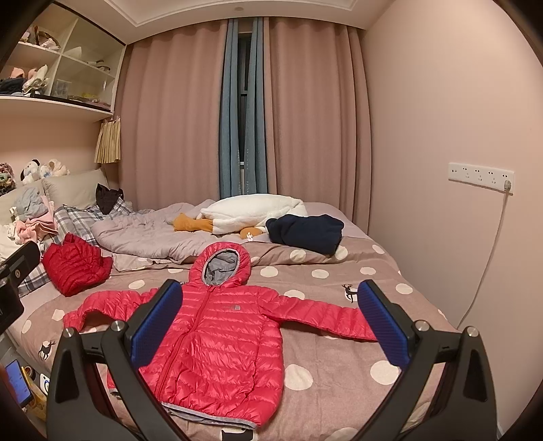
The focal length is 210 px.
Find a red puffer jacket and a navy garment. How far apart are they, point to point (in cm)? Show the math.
Red puffer jacket: pixel (216, 368), depth ≈ 34.2 cm
Navy garment: pixel (314, 233), depth ≈ 87.7 cm
Offset across the image ≈ 38.8 cm
Depth offset = 87.7 − 34.2 = 53.5 cm
Distance = √(offset across the image² + depth offset²) = √(38.8² + 53.5²) = 66.1 cm
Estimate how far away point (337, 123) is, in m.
1.465
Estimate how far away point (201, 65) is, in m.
1.341
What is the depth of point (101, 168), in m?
1.468
